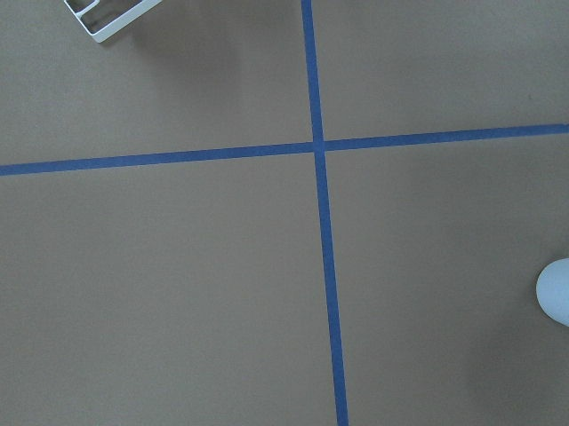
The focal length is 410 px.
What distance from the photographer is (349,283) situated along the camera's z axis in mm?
379

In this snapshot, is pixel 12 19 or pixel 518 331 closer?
pixel 518 331

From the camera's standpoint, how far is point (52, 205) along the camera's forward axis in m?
0.388

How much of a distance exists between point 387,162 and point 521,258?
0.495ft

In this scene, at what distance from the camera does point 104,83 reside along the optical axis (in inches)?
15.66

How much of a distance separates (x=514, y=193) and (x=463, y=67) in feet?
0.424

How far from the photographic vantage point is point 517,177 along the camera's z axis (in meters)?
0.385

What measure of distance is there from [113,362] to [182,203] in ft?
0.516

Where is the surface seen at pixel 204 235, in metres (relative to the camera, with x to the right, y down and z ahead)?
(-0.074, 0.019, 0.384)

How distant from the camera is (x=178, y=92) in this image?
0.396 meters

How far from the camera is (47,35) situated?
15.84 inches

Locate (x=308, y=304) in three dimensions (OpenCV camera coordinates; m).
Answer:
(0.021, 0.082, 0.378)

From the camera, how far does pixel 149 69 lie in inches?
15.68

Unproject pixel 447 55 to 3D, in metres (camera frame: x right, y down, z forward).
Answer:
(0.156, -0.154, 0.396)

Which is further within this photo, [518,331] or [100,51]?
[100,51]

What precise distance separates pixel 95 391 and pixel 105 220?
15.6cm

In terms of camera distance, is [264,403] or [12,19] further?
[12,19]

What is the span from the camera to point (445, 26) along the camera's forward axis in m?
0.399

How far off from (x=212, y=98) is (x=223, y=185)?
0.086 m

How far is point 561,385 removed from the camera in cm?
36.9

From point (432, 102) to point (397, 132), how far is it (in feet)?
0.146
